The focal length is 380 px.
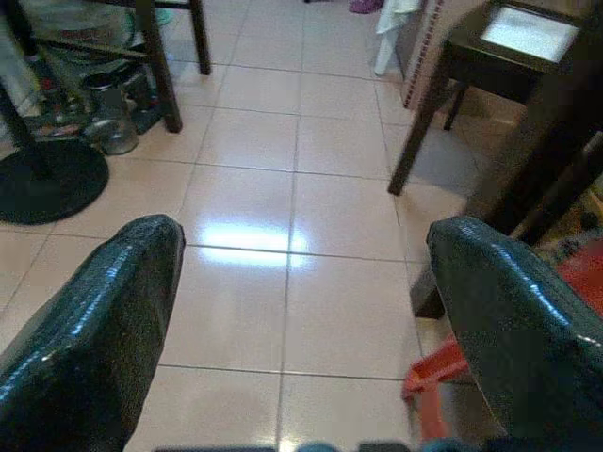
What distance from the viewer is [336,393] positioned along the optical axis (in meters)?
0.76

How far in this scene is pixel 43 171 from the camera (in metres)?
0.96

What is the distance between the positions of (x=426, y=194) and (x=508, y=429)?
1.09 metres

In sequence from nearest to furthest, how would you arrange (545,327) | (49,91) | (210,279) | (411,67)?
(545,327), (210,279), (49,91), (411,67)

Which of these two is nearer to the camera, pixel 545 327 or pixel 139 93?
pixel 545 327

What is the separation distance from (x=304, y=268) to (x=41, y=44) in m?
0.90

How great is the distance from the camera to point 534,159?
511 mm

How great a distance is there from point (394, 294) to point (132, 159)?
0.81 m

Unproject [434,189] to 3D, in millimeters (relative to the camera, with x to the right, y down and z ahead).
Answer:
(391, -92, 1122)

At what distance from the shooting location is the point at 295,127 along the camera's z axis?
1.25 meters

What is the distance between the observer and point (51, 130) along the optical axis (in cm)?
107.7

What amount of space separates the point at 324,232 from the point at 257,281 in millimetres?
220

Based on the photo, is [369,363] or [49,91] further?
[49,91]

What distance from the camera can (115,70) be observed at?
1042 millimetres

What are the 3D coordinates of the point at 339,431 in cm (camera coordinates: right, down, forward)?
(7.1, 39.3, 71.3)

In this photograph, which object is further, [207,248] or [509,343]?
[207,248]

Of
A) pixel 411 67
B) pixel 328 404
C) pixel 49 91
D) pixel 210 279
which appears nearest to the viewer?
pixel 328 404

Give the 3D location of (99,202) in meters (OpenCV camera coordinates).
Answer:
(-0.521, -0.047, 0.986)

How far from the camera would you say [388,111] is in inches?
53.33

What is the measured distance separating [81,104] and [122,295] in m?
1.27

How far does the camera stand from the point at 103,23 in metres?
1.06

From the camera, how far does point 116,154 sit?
111.1 cm

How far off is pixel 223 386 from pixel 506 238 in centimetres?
76.4
